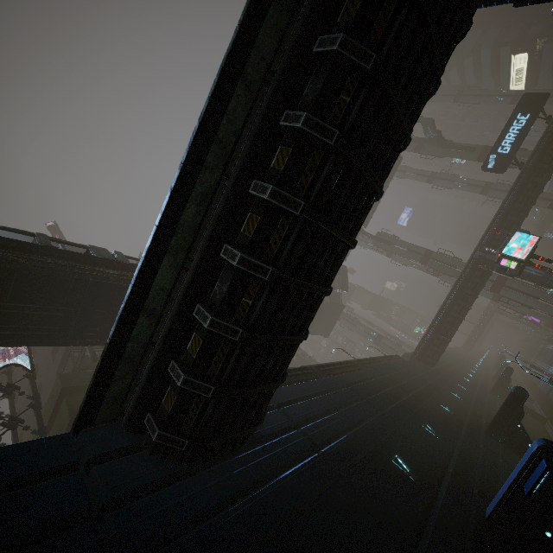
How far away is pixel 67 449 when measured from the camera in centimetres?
531

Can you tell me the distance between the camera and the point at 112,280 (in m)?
16.3

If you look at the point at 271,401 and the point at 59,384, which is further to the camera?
the point at 59,384

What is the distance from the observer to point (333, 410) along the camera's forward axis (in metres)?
11.6

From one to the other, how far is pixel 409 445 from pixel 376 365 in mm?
10714

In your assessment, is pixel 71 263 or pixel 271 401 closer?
pixel 271 401

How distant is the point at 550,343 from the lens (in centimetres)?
5134

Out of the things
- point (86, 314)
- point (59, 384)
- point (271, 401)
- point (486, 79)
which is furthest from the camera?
point (486, 79)

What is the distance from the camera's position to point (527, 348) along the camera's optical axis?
7975cm

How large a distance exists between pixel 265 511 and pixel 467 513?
7.89 metres

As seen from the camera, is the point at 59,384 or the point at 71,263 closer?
the point at 71,263

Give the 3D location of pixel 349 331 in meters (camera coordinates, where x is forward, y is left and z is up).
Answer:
(77.06, -20.35, -15.29)

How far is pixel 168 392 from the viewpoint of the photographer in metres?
5.86

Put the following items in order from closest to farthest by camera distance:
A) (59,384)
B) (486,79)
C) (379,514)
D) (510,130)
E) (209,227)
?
(209,227)
(379,514)
(59,384)
(510,130)
(486,79)

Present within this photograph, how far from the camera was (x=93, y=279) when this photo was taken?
15.5 meters

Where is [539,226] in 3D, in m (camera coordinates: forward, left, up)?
(66.88, -63.64, 12.02)

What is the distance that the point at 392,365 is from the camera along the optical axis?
2277 centimetres

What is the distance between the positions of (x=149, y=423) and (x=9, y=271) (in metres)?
12.4

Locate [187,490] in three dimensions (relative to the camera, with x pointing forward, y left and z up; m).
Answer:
(5.63, 1.82, -4.35)

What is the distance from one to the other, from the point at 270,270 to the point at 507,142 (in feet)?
107

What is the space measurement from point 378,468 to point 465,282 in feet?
81.7

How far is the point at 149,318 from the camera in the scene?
606cm

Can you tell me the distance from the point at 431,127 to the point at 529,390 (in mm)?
43927
